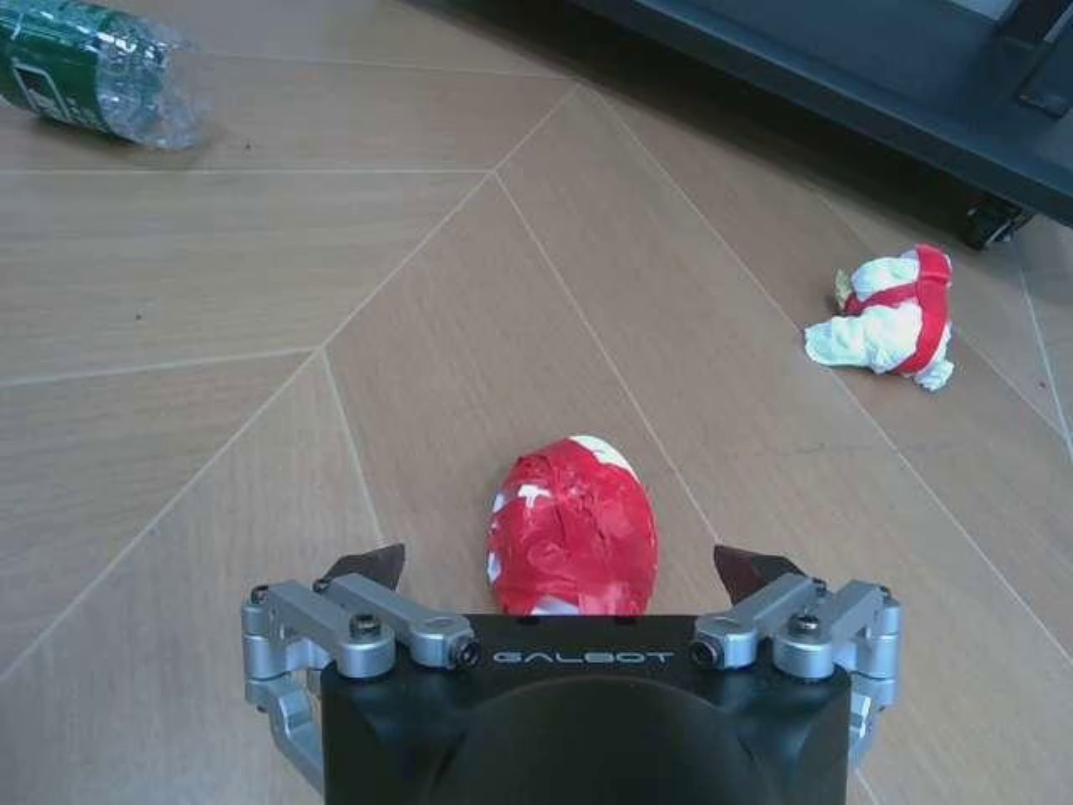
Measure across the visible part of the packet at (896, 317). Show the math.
Physical span: about 6.8 cm
Edge pixels: (828, 319), (950, 317)
Span in pixels = sqrt((950 - 828)^2 + (319 - 317)^2) = 122 px
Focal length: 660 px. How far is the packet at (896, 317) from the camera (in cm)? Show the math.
Depth = focal length * physical span / span in pixels = 660 * 6.8 / 122 = 36.8 cm
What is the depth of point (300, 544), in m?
0.247
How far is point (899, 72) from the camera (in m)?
0.541
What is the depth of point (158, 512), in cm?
24.1
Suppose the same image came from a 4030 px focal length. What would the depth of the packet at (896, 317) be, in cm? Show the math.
Depth = focal length * physical span / span in pixels = 4030 * 6.8 / 122 = 224.6 cm
